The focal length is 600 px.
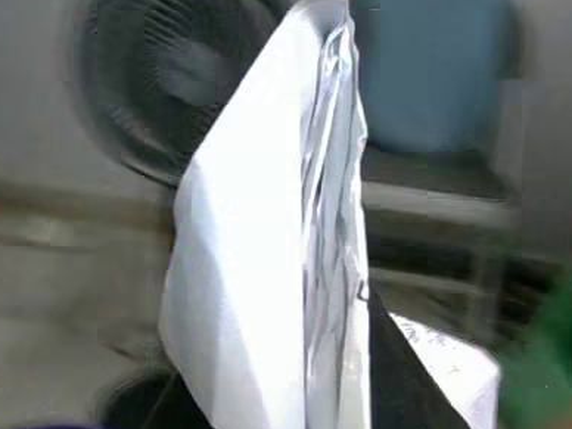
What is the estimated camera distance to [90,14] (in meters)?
0.621

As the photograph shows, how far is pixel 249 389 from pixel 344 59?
0.180ft

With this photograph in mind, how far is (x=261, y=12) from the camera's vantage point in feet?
2.153

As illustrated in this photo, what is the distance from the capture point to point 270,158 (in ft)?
0.232

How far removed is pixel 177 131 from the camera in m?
0.684

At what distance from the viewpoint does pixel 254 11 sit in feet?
2.148

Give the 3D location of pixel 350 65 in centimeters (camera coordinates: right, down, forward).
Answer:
(0.9, -2.2, 9.3)

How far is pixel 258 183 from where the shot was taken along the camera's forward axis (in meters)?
0.068

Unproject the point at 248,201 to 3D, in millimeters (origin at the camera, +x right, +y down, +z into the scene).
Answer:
(-4, -1, 67)

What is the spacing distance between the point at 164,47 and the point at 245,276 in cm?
62.9

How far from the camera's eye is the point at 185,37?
648 mm

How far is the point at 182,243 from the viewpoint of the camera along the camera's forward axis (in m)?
0.066

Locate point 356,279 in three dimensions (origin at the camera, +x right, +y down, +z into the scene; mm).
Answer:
(8, 7, 67)

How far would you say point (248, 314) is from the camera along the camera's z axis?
60mm

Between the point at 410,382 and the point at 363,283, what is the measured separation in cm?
1.2
